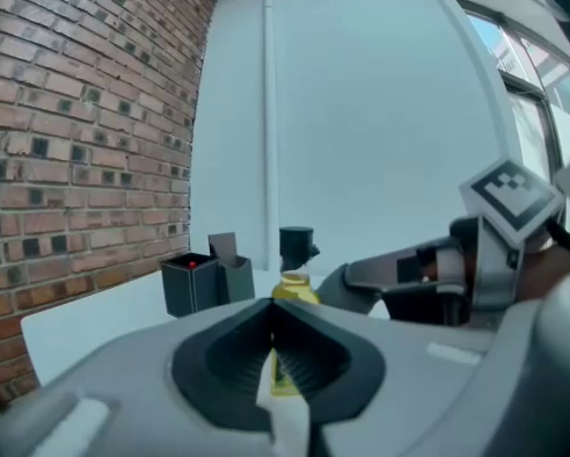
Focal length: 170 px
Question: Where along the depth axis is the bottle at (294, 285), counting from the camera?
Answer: ~0.160 m

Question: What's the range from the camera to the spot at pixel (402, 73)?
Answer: ~0.427 m

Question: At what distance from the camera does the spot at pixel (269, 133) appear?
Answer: ~0.547 m

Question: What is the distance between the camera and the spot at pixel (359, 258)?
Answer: ~0.553 m

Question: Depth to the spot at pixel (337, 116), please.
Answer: ~0.512 m

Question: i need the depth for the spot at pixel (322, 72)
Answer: ~0.495 m

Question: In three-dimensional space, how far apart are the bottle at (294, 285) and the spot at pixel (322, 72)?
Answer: ~0.715 m

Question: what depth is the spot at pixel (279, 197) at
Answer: ~0.590 m

